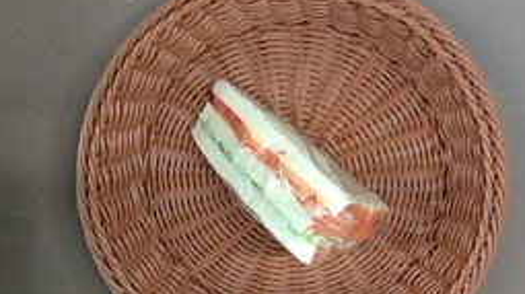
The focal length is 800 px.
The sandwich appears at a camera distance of 19.2 in.
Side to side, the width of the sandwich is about 2.2 in.
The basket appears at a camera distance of 23.0 in.
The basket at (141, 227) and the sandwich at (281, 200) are 5.7 in apart.
